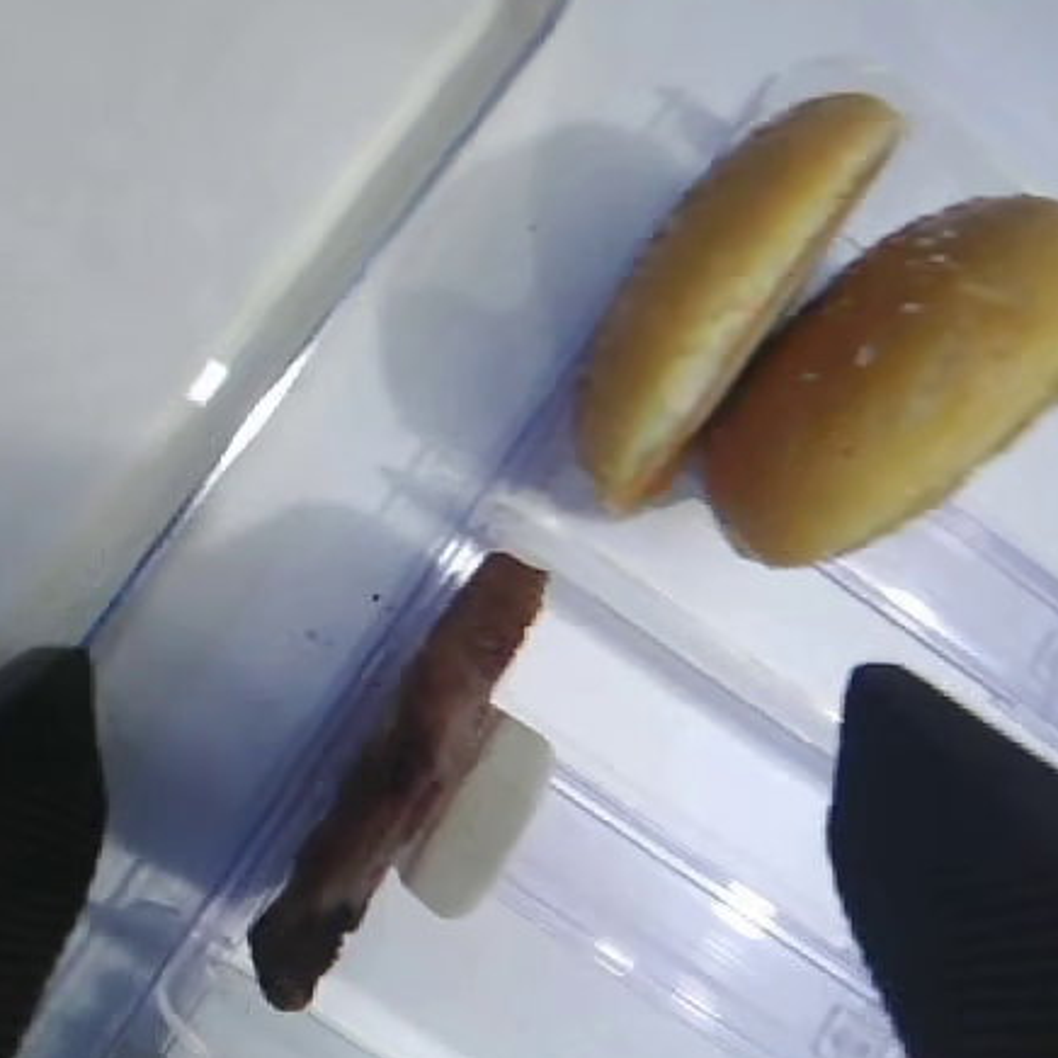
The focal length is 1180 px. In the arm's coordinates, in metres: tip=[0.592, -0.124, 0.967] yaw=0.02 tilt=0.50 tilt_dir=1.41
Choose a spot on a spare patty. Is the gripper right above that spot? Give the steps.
Spare patty: at (408, 777)
Spot straight below the gripper: (433, 672)
Gap right in the image ≈ -0.003 m
Gap up in the image ≈ -0.017 m
Image right, in the arm's axes = (cos(yaw), sin(yaw)) = (cos(0.02), sin(0.02)) = (1.000, 0.020)
Image up, in the arm's axes = (-sin(yaw), cos(yaw)) = (-0.020, 1.000)
Move = gap right × image right + gap up × image up = -0.003 × (1.000, 0.020) + (-0.017) × (-0.020, 1.000) = (-0.003, -0.017) m
Target = tip + move = (0.592, -0.124) + (-0.003, -0.017) = (0.589, -0.141) m
Distance to move = √((-0.003)² + (-0.017)²) = 0.017 m
Lined up (within 0.02 m)? 0.017 < 0.02, so yes
